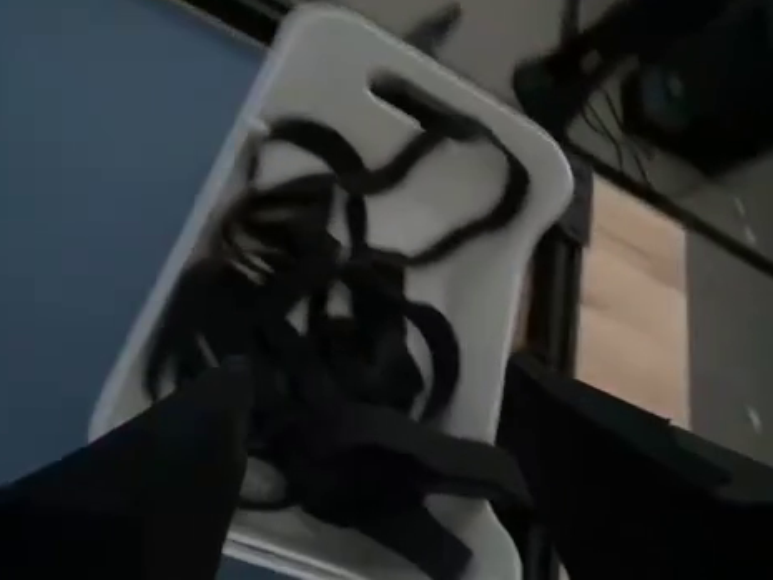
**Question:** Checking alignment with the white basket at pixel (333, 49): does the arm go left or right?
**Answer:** Left

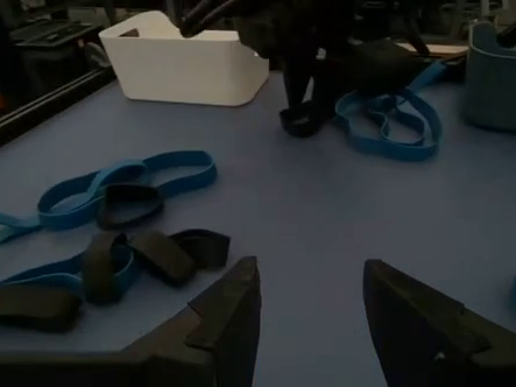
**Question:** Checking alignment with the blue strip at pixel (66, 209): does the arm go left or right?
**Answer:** Left

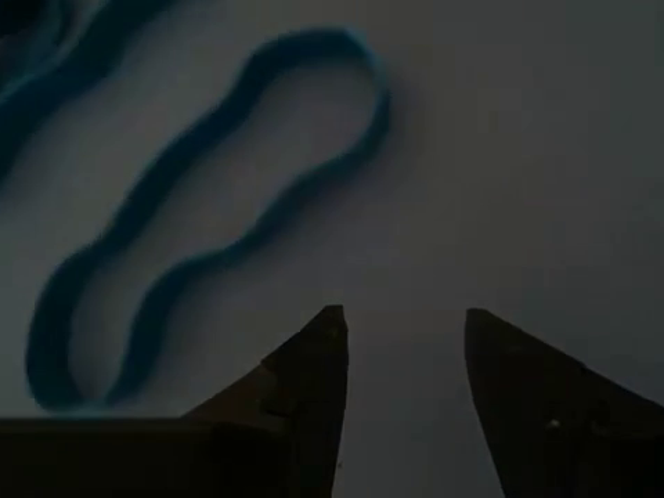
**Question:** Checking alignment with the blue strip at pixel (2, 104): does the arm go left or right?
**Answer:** Left

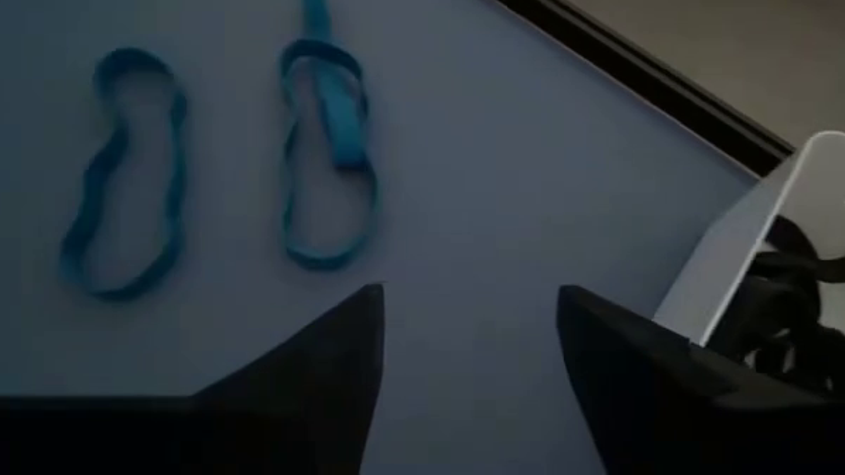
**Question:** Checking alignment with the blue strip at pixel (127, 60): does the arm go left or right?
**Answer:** Left

